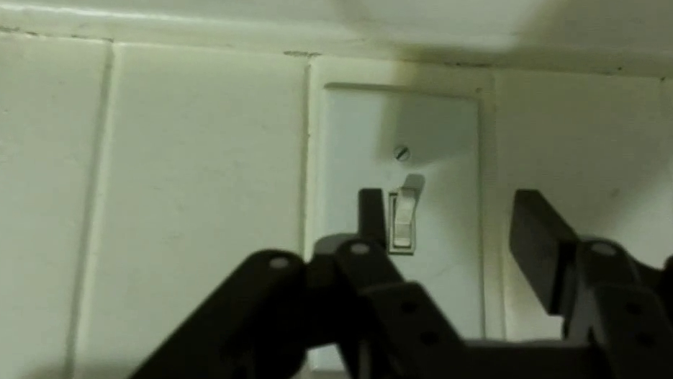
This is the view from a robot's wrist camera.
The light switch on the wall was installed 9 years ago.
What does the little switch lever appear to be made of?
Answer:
Plastic
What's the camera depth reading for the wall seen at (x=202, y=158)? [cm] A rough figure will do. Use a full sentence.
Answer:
The wall seen at (x=202, y=158) lies at roughly 22 centimetres from the camera.
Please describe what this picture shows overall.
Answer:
A light switch on a pale plate is mounted on a cream-painted wall with vertical grooves. The dark fingers of a gripper reach in from the bottom, with one finger close beside the switch. The picture is dim and slightly blurry, with soft shadows on the wall.
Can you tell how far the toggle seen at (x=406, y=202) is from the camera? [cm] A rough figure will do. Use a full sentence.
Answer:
The toggle seen at (x=406, y=202) appears at a camera distance of 22 centimetres.
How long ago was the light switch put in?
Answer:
9 years ago
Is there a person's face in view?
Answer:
No, there isn't.
